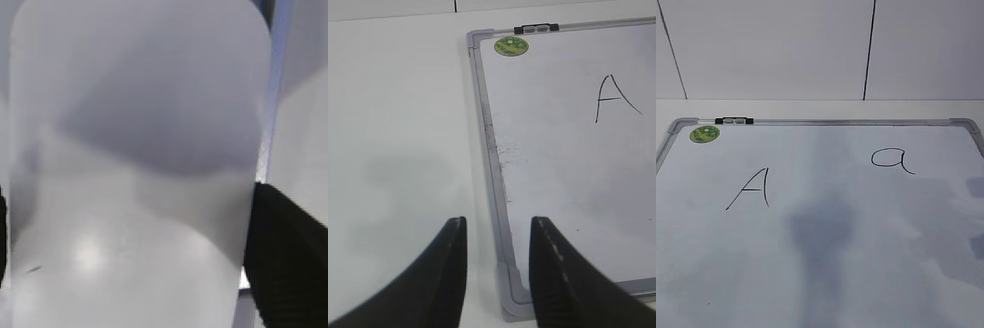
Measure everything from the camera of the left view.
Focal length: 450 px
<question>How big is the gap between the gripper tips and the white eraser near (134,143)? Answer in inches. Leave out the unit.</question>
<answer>1.0</answer>
